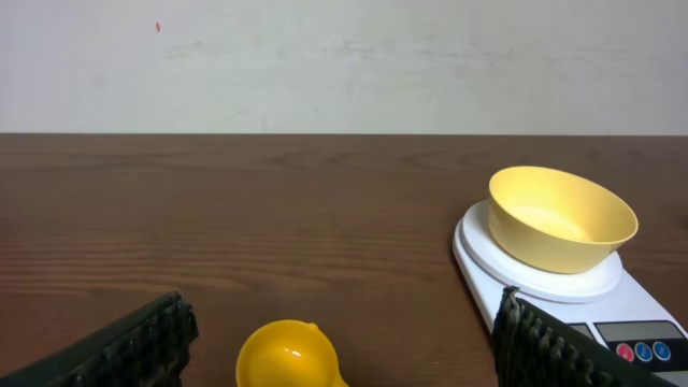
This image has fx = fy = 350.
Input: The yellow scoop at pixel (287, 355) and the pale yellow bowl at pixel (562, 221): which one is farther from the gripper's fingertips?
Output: The pale yellow bowl.
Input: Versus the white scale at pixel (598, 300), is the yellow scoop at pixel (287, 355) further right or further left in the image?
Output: Left.
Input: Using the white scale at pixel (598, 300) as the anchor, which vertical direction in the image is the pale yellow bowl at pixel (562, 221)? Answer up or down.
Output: Up.
